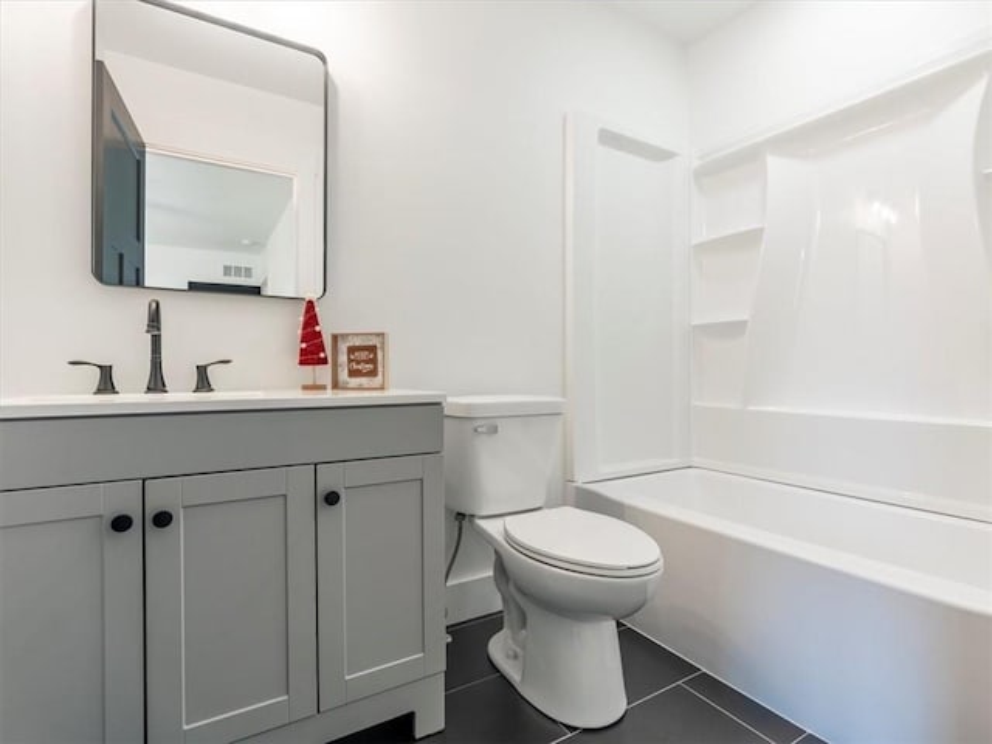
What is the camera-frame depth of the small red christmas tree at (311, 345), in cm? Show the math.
Edge pixels: (313, 298), (313, 391)
True size across the view ≈ 28.0 cm
Apparent size = 391 - 298 = 93 px
Focal length ≈ 540 px
Distance = focal length * true size / apparent size = 540 * 28.0 / 93 = 162.6 cm
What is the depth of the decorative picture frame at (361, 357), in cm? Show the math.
Edge pixels: (358, 332), (358, 390)
True size across the view ≈ 17.5 cm
Apparent size = 390 - 332 = 58 px
Distance = focal length * true size / apparent size = 540 * 17.5 / 58 = 162.9 cm
